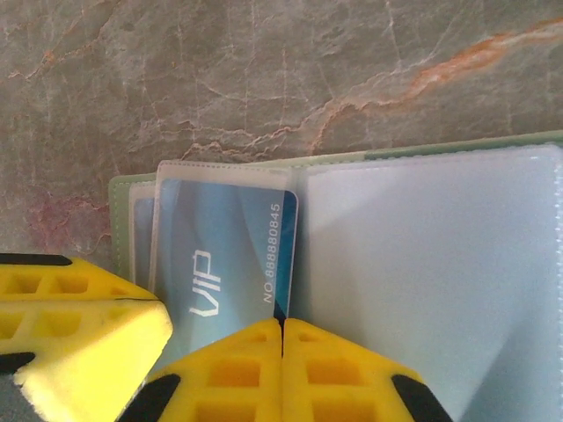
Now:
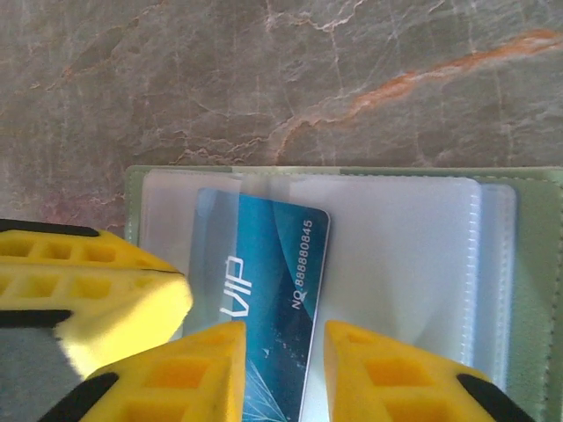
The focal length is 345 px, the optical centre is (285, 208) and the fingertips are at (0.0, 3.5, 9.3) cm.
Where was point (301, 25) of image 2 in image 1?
out of view
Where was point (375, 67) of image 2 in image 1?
[446, 30]
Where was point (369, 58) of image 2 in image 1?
[437, 19]
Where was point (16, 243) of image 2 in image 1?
out of view
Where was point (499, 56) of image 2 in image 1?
out of view
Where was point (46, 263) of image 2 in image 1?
[10, 299]
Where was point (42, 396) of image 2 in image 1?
out of view
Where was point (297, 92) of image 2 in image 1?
[338, 68]
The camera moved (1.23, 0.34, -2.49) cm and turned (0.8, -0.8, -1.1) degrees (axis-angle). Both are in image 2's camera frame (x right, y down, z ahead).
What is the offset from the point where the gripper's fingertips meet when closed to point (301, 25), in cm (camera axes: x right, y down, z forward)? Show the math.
In image 1: out of view, so can't triangulate
Estimated depth ≈ 12.0 cm
Right of the camera = (x − centre x) × depth / focal length = (301 − 285) × 12.0 / 345 = 0.6 cm
Down from the camera = (y − centre y) × depth / focal length = (25 − 208) × 12.0 / 345 = -6.4 cm
From the fingertips = (right, down, depth) − fingertips = (0.6, -6.4, 12.0) − (0.0, 3.5, 9.3) = (0.6, -9.9, 2.7) cm
Is that point where the fingertips would close? no
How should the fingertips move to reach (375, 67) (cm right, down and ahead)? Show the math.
In image 1: (446, 30)
Lens distortion: small
Corrected for the turn = (446, 30) rotated by (-0.8, 0.8, 1.1) degrees = (454, 38)
Parallax in x = 454 − 375 = 79 px
Pixels from centre = 454 − 285 = 169 px
Depth = (focal length × move right − pixels from centre × move ahead) / parallax = (345 × 1.23 − 169 × (-2.49)) / 79 = (424.35 − (-420.81)) / 79 = 845.16 / 79 = 10.7 cm
Right of the camera = (x − centre x) × depth / focal length = (375 − 285) × 10.7 / 345 = 2.8 cm
Down from the camera = (y − centre y) × depth / focal length = (67 − 208) × 10.7 / 345 = -4.4 cm
From the fingertips = (right, down, depth) − fingertips = (2.8, -4.4, 10.7) − (0.0, 3.5, 9.3) = (2.8, -7.9, 1.4) cm
Is that point where the fingertips would close? no
